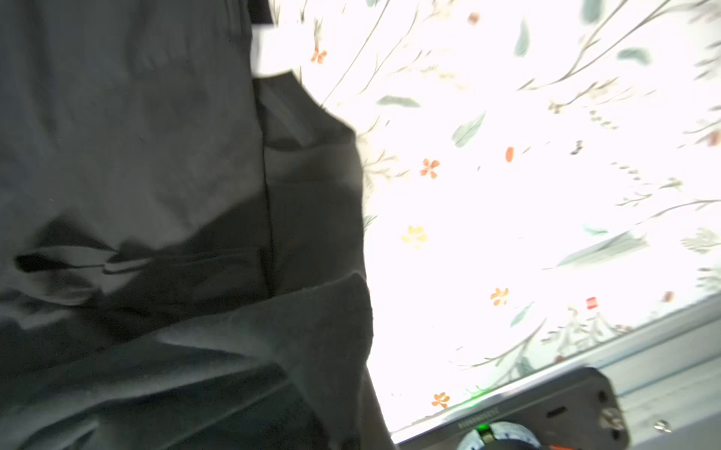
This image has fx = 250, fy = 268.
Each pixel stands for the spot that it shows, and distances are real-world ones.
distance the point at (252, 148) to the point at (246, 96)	3.2 centimeters
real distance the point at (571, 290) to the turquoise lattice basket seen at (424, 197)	not in frame
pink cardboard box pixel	not in frame
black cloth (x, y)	(156, 156)
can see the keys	false
